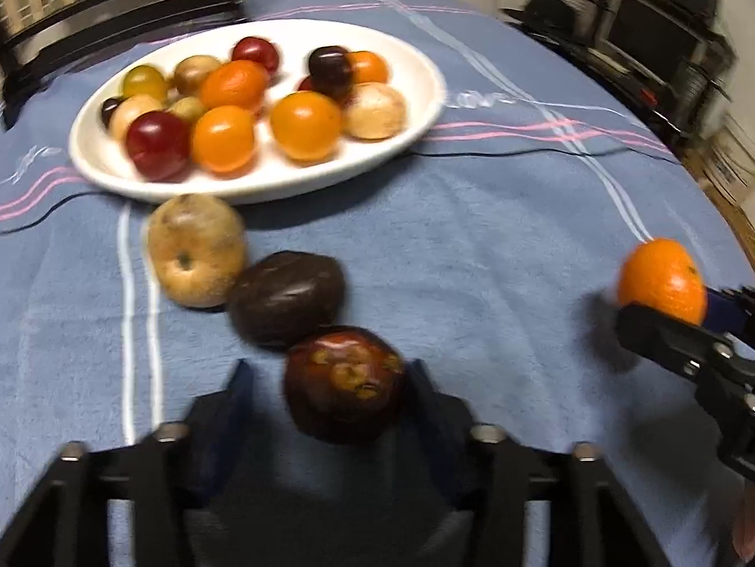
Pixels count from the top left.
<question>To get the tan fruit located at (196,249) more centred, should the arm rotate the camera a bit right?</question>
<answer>No.</answer>
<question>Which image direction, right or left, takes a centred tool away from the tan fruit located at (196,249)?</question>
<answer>Right.</answer>
